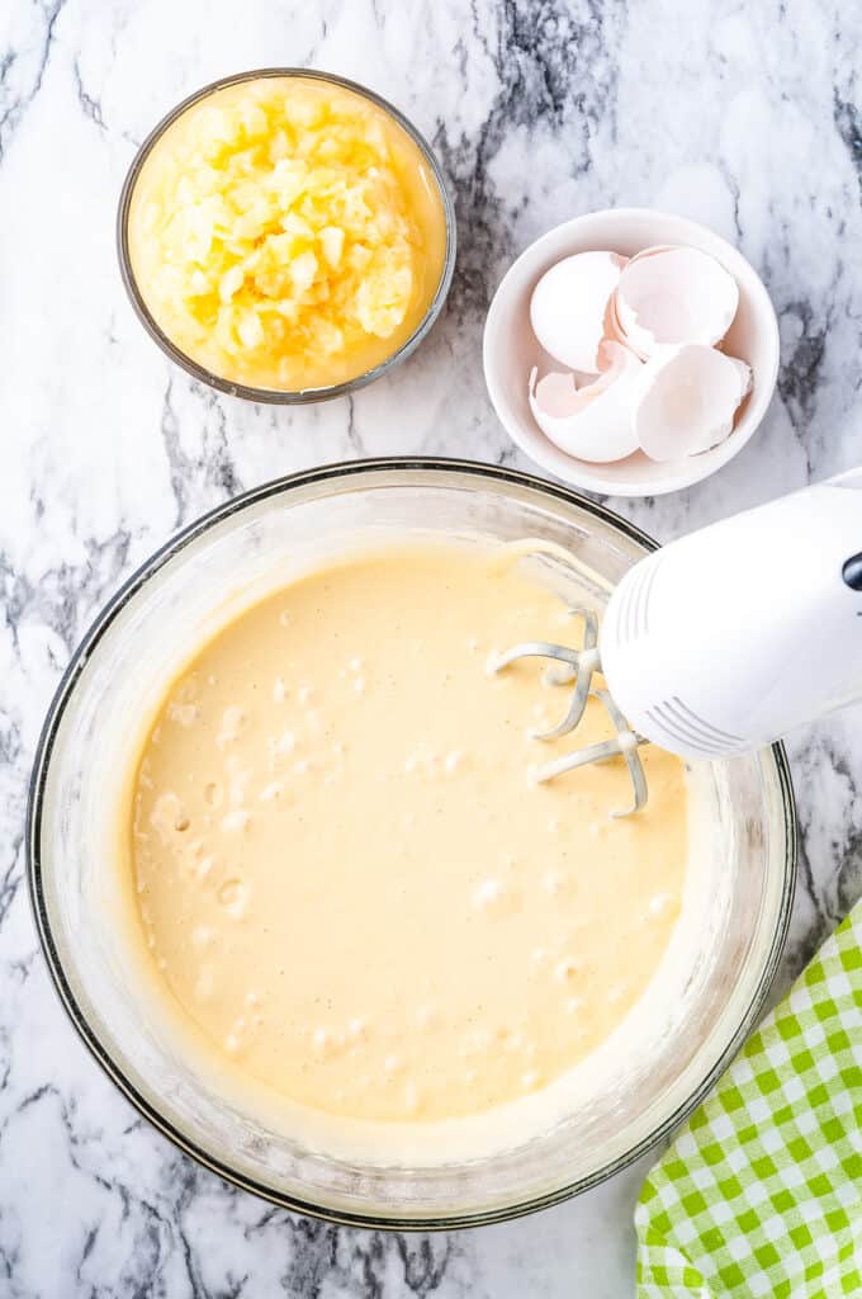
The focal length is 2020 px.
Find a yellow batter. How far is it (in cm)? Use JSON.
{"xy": [394, 846], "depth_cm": 70.4}
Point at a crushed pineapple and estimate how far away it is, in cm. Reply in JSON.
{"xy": [287, 232], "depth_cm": 68.1}
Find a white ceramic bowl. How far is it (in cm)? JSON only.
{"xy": [527, 350], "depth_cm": 73.1}
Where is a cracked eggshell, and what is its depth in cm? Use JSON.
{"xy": [675, 300], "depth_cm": 71.3}
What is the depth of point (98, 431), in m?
0.74
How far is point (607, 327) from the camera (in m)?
0.71
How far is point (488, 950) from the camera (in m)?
0.71
